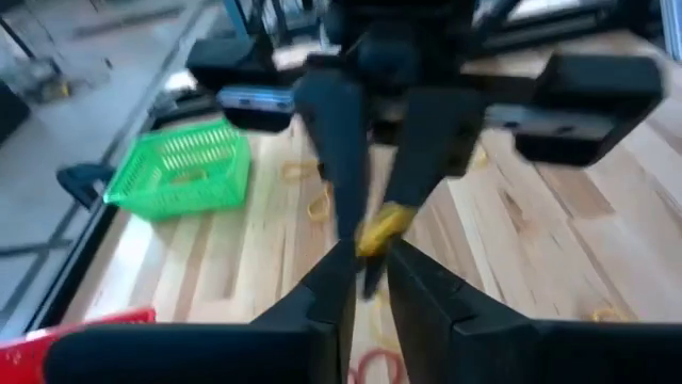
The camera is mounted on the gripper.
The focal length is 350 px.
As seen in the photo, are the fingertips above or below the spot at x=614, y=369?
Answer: above
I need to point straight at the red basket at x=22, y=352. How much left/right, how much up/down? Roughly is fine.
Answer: left 266mm, down 156mm
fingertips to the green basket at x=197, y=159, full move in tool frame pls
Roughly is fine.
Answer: left 209mm, down 59mm, forward 357mm
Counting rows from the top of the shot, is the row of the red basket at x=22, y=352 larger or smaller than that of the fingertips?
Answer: larger
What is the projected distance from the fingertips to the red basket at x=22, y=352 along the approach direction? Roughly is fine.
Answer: approx. 116mm
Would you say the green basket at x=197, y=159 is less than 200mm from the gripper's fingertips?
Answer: no
